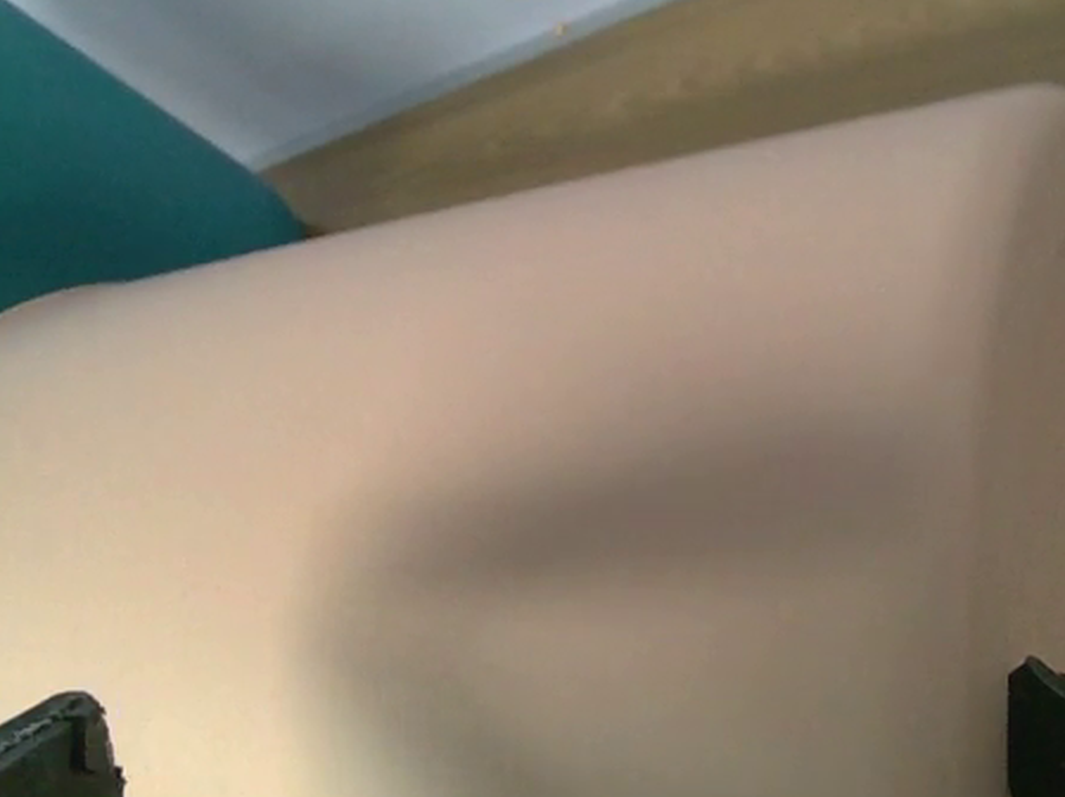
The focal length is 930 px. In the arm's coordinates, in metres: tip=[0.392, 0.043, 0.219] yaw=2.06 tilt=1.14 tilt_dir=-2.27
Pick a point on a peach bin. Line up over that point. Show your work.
Peach bin: at (553, 558)
Going straight down, the gripper lands at: (604, 749)
Offset right in the picture ≈ -0.003 m
Offset up in the picture ≈ 0.022 m
Picture right, in the arm's axes = (cos(yaw), sin(yaw)) = (cos(2.06), sin(2.06)) = (-0.470, 0.883)
Picture up, in the arm's axes = (-sin(yaw), cos(yaw)) = (-0.883, -0.470)
Move = offset right × picture right + offset up × picture up = -0.003 × (-0.470, 0.883) + 0.022 × (-0.883, -0.470) = (-0.018, -0.013) m
Goal = tip + move = (0.392, 0.043) + (-0.018, -0.013) = (0.374, 0.030) m
Length of the move = √((-0.018)² + (-0.013)²) = 0.022 m
Lined up already (within 0.02 m)? 0.022 ≥ 0.02, so no
